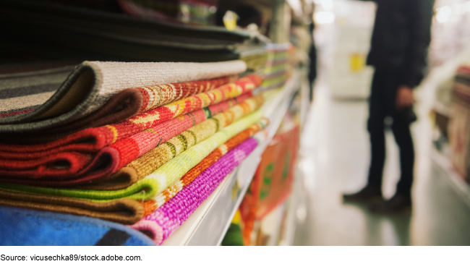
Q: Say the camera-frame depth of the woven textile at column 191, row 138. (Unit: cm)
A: 73.1 cm
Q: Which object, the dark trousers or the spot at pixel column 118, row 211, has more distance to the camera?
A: The dark trousers
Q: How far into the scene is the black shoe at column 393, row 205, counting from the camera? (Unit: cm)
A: 254.9 cm
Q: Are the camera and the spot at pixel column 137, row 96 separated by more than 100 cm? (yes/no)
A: No
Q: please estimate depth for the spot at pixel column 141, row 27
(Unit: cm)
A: 102.1 cm
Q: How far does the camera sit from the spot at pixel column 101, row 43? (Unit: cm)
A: 99.2 cm
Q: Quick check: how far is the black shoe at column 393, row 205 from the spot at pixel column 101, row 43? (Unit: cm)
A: 217.2 cm
